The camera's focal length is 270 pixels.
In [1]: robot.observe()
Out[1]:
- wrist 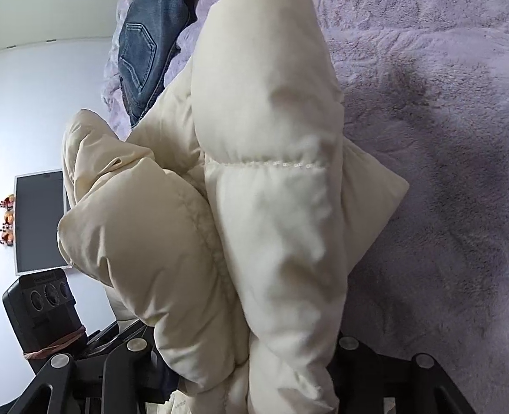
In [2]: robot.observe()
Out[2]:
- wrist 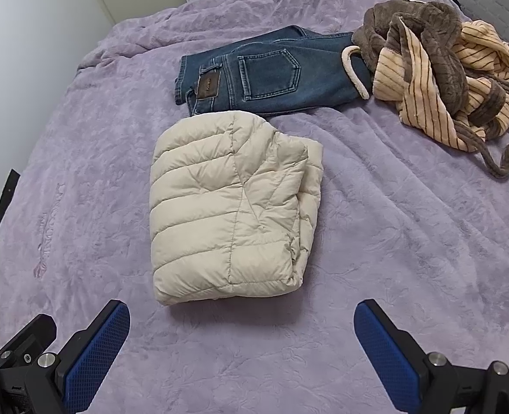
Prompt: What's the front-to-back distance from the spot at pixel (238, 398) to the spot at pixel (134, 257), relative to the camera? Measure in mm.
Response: About 162 millimeters.

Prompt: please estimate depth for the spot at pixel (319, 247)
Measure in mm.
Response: About 378 millimeters.

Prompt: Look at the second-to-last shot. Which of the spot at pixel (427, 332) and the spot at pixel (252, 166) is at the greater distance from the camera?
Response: The spot at pixel (427, 332).

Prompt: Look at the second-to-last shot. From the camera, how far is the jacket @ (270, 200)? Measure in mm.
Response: About 66 millimeters.

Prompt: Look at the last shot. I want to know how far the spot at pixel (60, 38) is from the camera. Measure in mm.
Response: About 1483 millimeters.

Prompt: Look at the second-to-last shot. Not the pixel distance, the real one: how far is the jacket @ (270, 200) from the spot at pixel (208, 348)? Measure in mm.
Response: About 51 millimeters.

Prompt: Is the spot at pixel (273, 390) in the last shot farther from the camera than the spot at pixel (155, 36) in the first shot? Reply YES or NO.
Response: NO.

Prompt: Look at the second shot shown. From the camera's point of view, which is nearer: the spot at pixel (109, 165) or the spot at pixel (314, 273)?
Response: The spot at pixel (314, 273).

